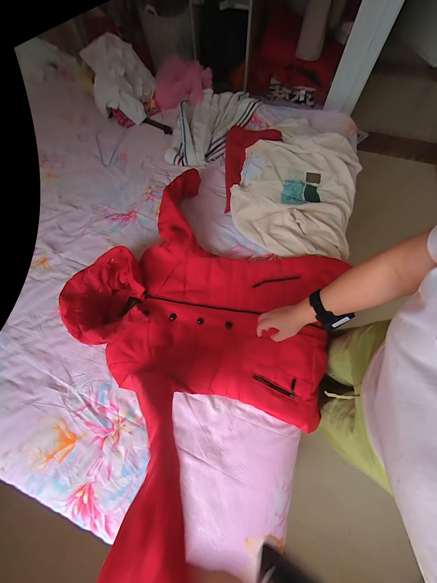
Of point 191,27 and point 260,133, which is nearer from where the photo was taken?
point 260,133

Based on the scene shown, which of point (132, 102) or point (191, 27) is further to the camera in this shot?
point (191, 27)

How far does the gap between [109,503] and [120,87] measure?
56.58 inches

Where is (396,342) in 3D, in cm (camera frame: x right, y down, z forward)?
(20.9, 5.9, 24.9)

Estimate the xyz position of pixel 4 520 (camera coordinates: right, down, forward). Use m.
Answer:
(-1.052, 1.124, 1.039)

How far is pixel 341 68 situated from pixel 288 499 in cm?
254.2

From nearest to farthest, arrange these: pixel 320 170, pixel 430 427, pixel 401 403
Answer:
1. pixel 430 427
2. pixel 401 403
3. pixel 320 170

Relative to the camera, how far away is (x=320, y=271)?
2.295 ft

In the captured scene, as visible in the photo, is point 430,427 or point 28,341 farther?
point 28,341

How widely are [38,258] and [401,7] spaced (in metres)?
2.572

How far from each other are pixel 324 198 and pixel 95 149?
103.4 cm

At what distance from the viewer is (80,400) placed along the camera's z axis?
0.597 m

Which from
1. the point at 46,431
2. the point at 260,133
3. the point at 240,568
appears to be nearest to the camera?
the point at 240,568

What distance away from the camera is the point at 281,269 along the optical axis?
2.333 ft

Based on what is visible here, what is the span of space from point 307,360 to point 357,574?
3.001 ft

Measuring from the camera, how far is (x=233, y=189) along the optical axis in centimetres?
84.0

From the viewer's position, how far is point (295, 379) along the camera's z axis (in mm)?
584

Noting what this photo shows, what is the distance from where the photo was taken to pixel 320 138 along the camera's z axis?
2.870 feet

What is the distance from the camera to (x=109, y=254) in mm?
677

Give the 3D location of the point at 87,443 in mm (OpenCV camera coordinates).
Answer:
(-342, 398, 553)

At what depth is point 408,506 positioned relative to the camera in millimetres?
191

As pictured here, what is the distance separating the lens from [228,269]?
0.720 meters

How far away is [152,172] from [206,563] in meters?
1.243
